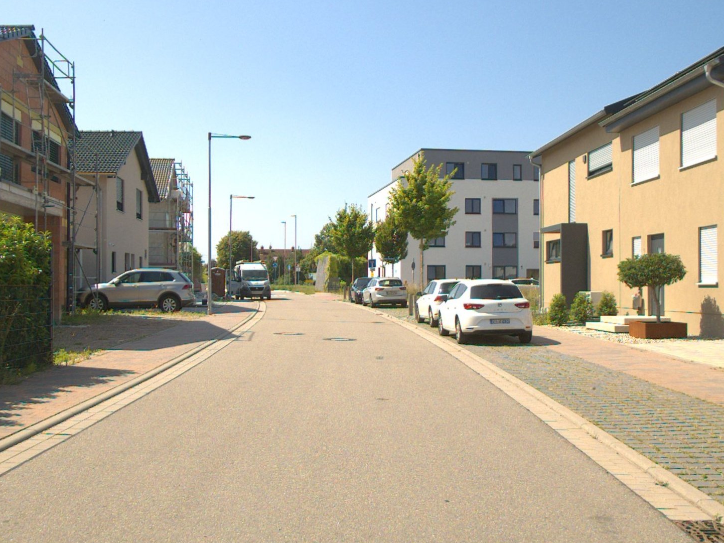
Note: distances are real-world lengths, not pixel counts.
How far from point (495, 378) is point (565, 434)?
461 cm

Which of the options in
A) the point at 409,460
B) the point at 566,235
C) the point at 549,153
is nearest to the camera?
the point at 409,460

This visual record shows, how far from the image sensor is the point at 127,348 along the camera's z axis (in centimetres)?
1604

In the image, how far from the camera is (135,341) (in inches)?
699

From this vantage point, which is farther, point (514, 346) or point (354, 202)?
point (354, 202)

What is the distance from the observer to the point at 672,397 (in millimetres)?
10497

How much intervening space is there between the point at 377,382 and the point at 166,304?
20.0 meters

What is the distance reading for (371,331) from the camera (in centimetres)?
2298

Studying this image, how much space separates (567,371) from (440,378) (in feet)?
7.27

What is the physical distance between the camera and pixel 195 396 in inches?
399

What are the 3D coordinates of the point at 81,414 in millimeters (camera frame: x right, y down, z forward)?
(-3035, 1469, 8688)

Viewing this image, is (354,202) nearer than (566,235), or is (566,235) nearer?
(566,235)

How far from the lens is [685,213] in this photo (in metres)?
21.1

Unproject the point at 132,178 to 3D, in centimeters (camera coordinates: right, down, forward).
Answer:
(-1085, -420, 3809)

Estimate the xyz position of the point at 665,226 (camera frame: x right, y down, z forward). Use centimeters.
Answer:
(824, -117, 2222)

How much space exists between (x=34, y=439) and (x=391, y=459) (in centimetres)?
328

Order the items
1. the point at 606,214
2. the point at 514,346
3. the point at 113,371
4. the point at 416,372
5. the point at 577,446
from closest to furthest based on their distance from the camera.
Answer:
the point at 577,446 → the point at 113,371 → the point at 416,372 → the point at 514,346 → the point at 606,214

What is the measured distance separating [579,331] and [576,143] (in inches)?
383

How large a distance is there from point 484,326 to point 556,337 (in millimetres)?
2515

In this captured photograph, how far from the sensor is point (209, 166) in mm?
29959

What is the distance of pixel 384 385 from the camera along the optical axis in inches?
459

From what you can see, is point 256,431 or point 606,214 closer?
point 256,431

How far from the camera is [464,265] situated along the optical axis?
237 ft
